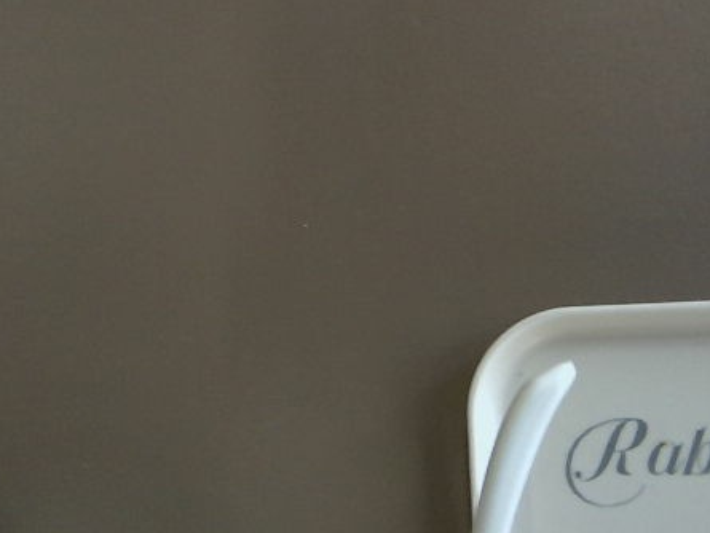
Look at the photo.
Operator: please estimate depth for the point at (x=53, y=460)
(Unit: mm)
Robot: ~302 mm.
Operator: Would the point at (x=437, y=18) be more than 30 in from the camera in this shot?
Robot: Nope.
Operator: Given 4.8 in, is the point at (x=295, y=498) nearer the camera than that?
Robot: Nope.
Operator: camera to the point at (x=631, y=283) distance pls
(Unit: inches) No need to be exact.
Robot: ~9 in.
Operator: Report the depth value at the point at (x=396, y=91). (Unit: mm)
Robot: ~277 mm.
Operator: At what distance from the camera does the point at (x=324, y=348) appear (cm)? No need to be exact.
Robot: ~27 cm.
